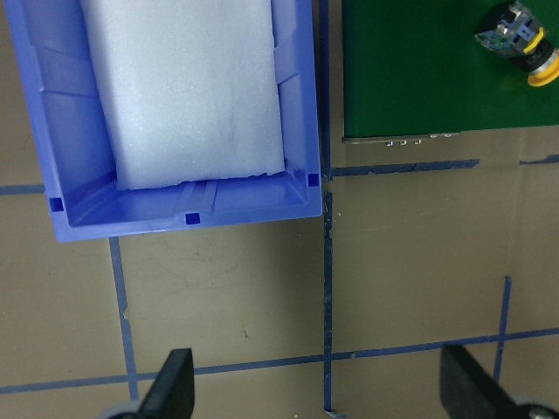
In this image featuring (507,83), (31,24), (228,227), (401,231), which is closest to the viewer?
(31,24)

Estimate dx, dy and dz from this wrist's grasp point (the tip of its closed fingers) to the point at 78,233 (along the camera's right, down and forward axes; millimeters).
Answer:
(-163, -41, 138)

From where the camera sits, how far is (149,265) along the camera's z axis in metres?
0.46

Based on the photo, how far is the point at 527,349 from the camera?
1.830 feet

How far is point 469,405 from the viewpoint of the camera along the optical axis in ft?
0.40

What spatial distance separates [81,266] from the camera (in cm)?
44.5

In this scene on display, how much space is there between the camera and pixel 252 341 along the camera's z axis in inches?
19.54

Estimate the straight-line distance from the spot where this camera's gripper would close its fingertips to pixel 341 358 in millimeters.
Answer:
388

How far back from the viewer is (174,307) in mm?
472

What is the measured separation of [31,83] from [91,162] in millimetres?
90

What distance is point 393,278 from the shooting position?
19.74 inches

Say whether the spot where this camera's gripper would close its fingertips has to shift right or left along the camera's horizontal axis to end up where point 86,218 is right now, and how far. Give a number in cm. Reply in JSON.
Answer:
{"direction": "left", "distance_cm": 16.5}

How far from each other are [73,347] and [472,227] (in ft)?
1.63

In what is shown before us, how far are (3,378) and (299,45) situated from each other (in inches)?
19.26

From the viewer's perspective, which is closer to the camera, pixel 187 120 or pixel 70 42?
pixel 70 42

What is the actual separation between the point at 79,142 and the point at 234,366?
1.048ft

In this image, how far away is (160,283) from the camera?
0.46m

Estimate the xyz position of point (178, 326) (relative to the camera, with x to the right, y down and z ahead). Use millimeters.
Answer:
(-122, 136, 478)

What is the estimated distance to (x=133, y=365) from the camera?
48.2cm

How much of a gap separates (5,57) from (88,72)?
0.10 metres

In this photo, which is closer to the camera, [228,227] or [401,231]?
[228,227]

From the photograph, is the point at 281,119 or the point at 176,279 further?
the point at 176,279

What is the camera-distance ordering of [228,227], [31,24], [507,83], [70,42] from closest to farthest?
1. [31,24]
2. [70,42]
3. [507,83]
4. [228,227]

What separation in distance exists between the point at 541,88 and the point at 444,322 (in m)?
0.30

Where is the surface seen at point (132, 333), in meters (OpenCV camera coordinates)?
(-0.175, 0.142, 0.472)

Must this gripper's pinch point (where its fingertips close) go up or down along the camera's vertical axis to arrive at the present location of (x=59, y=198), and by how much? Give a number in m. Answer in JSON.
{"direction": "up", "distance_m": 0.066}

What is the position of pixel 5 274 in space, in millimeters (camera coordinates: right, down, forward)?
(-299, 69, 436)
